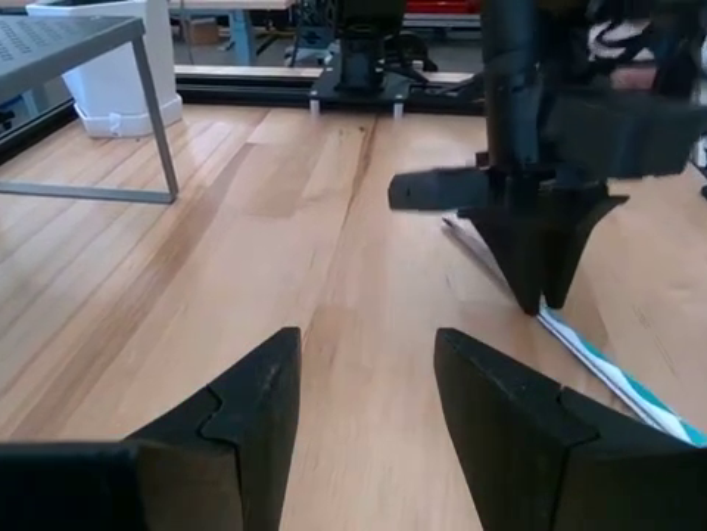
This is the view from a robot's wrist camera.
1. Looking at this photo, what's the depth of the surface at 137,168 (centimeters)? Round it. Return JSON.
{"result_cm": 49}
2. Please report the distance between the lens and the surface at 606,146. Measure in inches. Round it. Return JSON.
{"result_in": 9}
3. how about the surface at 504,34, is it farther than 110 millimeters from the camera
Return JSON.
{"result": true}
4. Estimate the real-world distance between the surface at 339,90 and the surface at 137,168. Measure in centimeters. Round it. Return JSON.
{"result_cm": 27}
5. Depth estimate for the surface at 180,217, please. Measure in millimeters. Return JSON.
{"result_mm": 410}
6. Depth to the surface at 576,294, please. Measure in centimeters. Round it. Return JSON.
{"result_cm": 33}
